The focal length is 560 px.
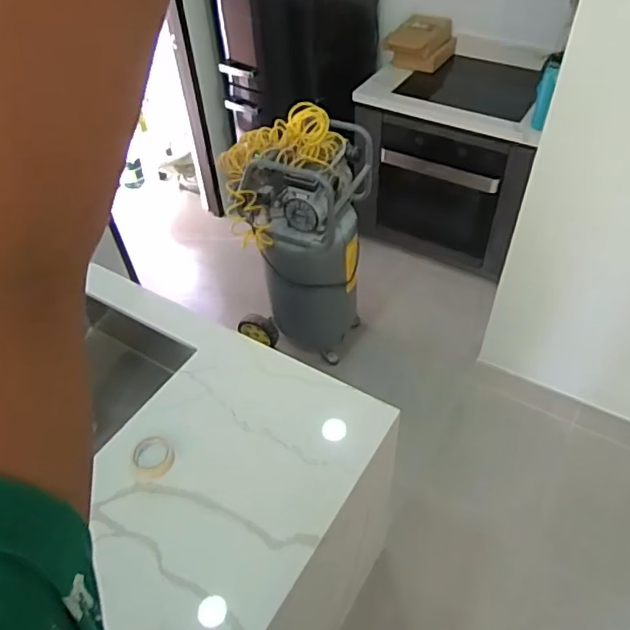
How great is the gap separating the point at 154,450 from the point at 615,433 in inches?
75.51

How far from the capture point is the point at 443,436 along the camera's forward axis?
2552mm

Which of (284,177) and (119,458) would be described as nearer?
(119,458)

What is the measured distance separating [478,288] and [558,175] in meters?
1.01

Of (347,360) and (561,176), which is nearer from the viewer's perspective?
(561,176)

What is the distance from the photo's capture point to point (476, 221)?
106.75 inches

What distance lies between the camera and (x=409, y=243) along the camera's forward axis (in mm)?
2895

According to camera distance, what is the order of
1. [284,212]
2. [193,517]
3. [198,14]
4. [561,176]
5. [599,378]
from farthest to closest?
[198,14]
[599,378]
[284,212]
[561,176]
[193,517]

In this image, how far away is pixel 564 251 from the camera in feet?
6.70

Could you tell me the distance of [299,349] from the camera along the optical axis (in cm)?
251.4

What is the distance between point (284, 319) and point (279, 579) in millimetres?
1424

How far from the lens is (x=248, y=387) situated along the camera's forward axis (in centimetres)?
144.5

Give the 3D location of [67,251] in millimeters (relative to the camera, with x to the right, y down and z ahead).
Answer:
(-107, -28, 240)

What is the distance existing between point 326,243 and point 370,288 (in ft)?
3.01

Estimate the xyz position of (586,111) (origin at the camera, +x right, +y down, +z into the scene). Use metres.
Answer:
(0.817, -0.614, 1.676)

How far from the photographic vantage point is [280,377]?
146.4 centimetres

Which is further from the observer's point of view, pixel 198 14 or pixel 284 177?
pixel 198 14

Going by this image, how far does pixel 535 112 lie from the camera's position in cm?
219.6

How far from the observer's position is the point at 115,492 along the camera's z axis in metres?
1.27

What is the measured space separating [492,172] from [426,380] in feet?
3.28

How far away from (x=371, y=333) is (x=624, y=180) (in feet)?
4.37

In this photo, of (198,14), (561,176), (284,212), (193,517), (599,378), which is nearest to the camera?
(193,517)

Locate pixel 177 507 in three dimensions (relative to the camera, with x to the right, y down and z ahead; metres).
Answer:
(-0.315, 0.440, 1.272)
